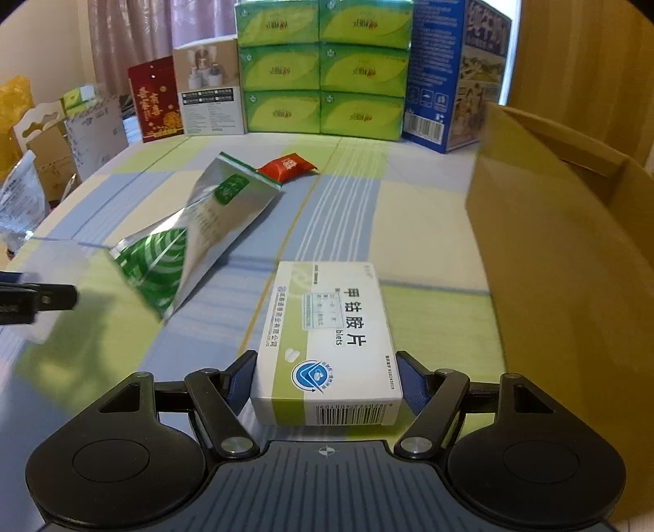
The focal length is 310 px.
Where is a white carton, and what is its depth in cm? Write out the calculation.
Position in the image: (325, 362)
Opposite edges: (260, 343), (391, 343)
Apparent span = 391 - 260 = 131 px
Actual span ≈ 5.9 cm
Depth = focal length * actual span / apparent span = 310 * 5.9 / 131 = 14.0 cm
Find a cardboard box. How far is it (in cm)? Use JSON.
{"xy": [207, 78], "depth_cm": 41.1}
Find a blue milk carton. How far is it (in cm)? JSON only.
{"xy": [460, 39], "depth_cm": 29.8}
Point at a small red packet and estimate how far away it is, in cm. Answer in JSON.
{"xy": [282, 169], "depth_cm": 34.7}
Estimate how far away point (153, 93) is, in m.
0.43
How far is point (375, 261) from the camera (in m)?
0.26
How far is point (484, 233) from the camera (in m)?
0.26
